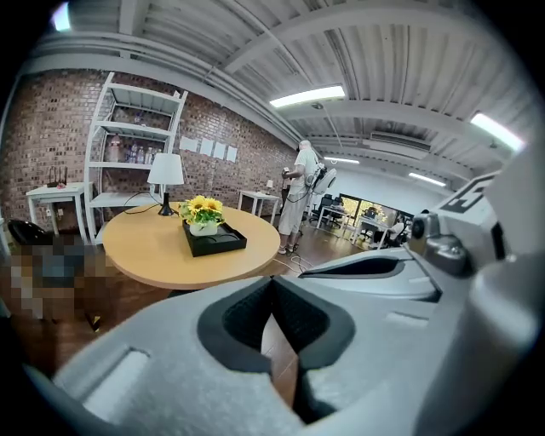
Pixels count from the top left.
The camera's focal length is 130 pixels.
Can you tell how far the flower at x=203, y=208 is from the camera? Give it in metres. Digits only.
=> 0.48
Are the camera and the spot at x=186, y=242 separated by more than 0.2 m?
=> yes
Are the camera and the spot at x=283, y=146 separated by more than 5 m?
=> no
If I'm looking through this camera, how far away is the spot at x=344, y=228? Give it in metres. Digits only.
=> 4.61
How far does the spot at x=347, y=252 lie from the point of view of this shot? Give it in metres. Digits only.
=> 2.55
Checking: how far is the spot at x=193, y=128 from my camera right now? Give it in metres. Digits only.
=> 1.71
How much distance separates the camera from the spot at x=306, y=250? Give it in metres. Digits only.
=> 2.28
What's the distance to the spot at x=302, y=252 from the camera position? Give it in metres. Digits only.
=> 2.17
